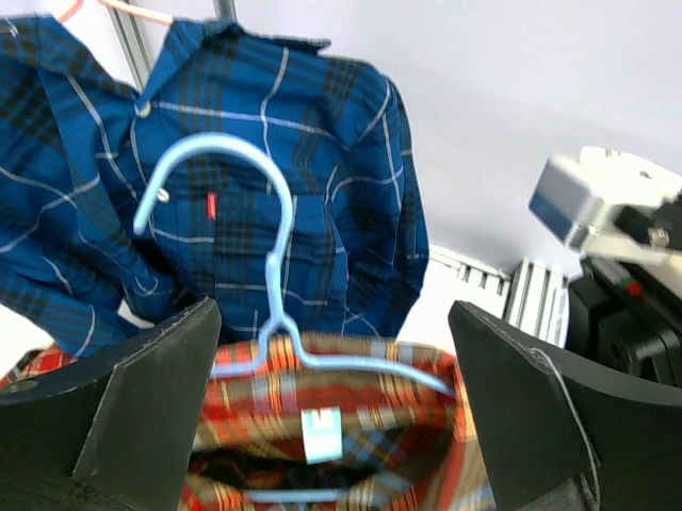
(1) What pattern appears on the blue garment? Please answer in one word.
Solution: Plaid
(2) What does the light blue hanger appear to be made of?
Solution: The light blue hanger appears to be made of plastic.
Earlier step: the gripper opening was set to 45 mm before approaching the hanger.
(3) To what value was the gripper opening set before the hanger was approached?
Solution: The gripper opening was set to 45 mm.
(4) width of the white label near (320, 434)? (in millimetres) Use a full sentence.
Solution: The breadth of the white label near (320, 434) is about 21 mm.
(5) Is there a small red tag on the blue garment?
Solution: Yes, there is.
